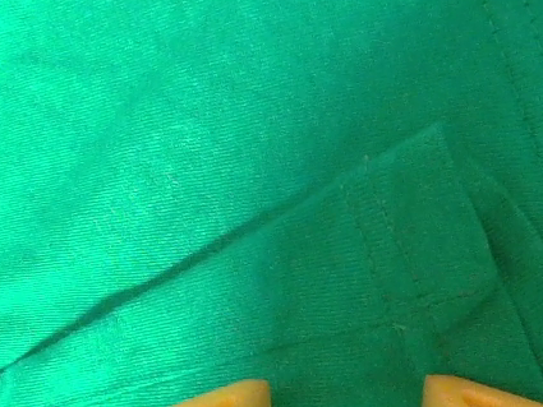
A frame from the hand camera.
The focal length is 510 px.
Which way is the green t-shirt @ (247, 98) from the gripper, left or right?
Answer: Left.
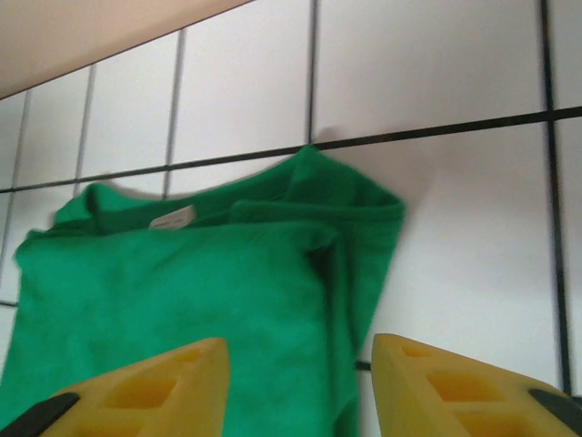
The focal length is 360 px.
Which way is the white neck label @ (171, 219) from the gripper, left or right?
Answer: Left.
